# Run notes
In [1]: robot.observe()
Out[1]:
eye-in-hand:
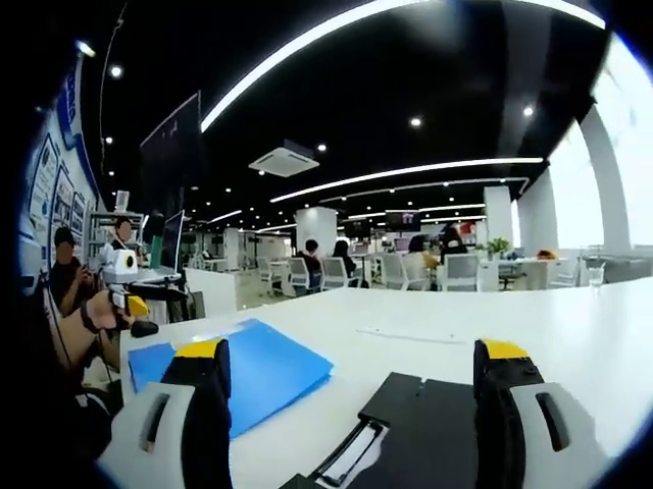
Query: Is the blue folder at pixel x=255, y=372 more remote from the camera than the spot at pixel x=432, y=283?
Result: nope
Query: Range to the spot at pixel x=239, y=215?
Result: Roughly 17.9 ft.
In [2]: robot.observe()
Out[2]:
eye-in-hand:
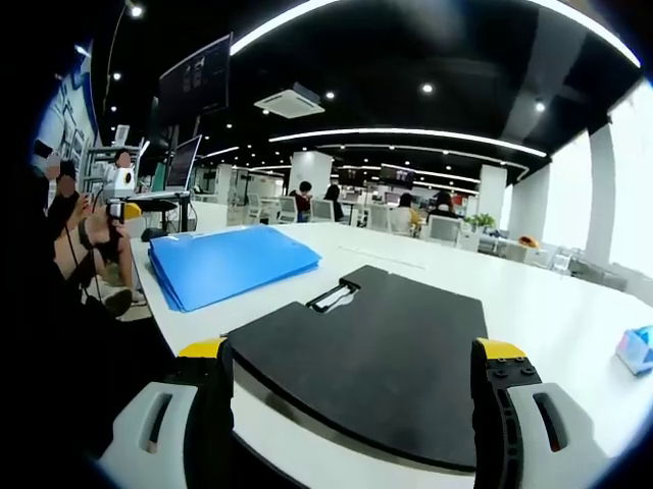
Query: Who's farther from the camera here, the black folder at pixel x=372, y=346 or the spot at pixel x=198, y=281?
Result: The spot at pixel x=198, y=281 sits farther back.
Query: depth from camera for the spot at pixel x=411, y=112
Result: About 11.5 ft from the camera.
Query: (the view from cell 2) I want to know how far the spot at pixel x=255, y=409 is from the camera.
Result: Roughly 0.4 ft from the viewpoint.
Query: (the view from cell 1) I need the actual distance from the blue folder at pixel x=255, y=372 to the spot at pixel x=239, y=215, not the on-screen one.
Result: 19.9 ft or so.
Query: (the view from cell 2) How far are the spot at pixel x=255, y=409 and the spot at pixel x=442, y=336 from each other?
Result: Estimated: 0.7 ft.
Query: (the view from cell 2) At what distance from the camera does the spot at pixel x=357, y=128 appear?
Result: It's about 14.8 ft away.
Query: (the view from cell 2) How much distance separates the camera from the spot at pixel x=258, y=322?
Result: About 0.6 ft from the camera.
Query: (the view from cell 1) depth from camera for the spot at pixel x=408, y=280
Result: Its depth is about 9.3 ft.
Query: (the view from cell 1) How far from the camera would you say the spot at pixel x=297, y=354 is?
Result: Close to 1.2 ft.
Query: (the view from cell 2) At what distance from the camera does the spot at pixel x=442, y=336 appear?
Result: Approximately 0.8 ft.
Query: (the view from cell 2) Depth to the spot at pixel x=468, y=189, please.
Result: I'd say 18.5 ft.
